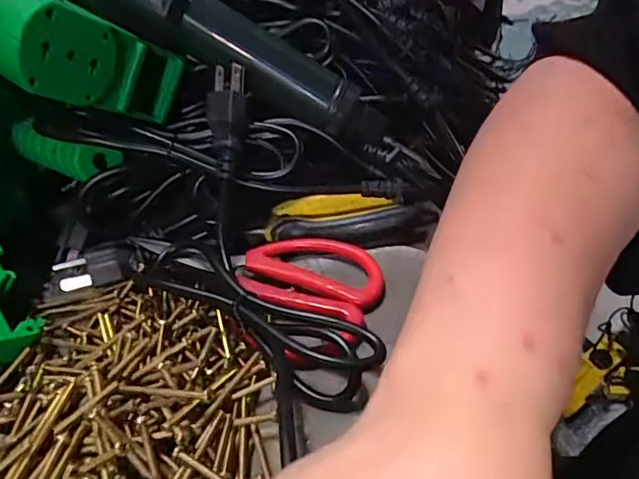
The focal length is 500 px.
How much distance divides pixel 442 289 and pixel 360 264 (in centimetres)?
14.5

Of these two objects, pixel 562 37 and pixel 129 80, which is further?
pixel 129 80

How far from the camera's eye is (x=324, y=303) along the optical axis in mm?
284

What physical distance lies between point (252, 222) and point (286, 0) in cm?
17.1

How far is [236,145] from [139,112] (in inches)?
3.98

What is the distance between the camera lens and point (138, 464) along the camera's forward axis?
8.20 inches

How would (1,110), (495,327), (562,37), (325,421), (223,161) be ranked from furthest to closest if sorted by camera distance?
(1,110), (223,161), (562,37), (325,421), (495,327)

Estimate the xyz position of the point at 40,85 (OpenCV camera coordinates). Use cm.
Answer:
(-15.3, -8.4, 29.7)

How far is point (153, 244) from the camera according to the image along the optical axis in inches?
13.20

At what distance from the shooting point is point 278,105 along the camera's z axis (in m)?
0.359

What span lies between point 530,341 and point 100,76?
29.6 cm

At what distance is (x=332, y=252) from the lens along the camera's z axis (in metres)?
0.325

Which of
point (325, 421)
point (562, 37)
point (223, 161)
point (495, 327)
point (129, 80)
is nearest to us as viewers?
point (495, 327)

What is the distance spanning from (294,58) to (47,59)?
5.67 inches

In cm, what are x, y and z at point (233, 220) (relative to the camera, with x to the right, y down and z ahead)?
(-5.8, -1.2, 34.7)

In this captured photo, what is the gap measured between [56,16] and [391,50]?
23.1cm

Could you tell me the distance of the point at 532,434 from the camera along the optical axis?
0.127 metres

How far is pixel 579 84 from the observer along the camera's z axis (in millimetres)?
219

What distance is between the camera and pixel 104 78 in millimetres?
328

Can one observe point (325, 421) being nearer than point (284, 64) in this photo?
Yes

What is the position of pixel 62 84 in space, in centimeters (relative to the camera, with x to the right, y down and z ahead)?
(-14.5, -8.7, 30.5)

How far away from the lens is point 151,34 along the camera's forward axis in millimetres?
342

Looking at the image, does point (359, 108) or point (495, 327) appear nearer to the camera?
point (495, 327)
